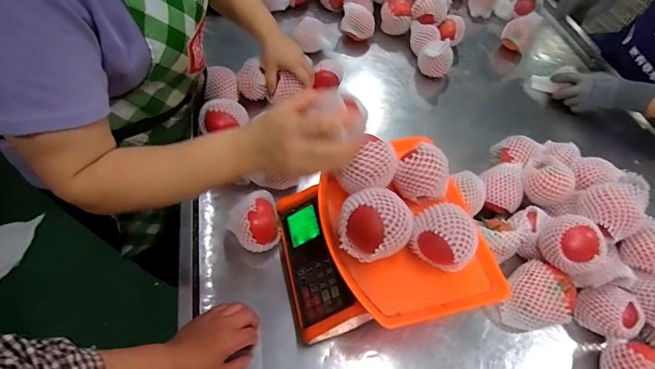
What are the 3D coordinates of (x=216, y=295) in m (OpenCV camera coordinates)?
(-0.174, 0.173, 0.573)

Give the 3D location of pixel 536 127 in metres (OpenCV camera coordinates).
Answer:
(0.489, -0.133, 0.854)

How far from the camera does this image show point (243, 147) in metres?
0.412

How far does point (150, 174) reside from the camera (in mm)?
446

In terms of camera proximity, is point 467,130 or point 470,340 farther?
point 467,130

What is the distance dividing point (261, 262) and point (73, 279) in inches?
46.81

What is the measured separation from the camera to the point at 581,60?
97.1cm

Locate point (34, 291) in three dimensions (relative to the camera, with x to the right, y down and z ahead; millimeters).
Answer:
(-1110, 407, 1382)

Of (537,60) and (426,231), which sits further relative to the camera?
(537,60)

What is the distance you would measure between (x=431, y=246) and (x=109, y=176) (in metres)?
0.400

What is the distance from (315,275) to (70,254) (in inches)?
55.54

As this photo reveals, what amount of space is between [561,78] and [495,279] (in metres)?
0.613

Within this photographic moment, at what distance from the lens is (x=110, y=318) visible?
134.2cm

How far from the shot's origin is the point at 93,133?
410 millimetres

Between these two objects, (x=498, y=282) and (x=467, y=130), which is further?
(x=467, y=130)

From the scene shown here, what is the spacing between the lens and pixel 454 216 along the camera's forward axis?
46.8 cm

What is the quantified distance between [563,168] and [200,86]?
27.19 inches

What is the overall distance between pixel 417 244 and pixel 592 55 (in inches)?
33.31

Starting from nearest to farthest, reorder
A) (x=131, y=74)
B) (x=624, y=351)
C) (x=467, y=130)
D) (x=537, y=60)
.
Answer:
1. (x=131, y=74)
2. (x=624, y=351)
3. (x=467, y=130)
4. (x=537, y=60)

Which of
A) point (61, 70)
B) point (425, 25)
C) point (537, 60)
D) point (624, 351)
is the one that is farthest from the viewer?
point (537, 60)

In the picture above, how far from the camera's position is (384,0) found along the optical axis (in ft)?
3.152

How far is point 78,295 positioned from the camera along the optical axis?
4.493ft

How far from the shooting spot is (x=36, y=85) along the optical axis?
1.184 feet
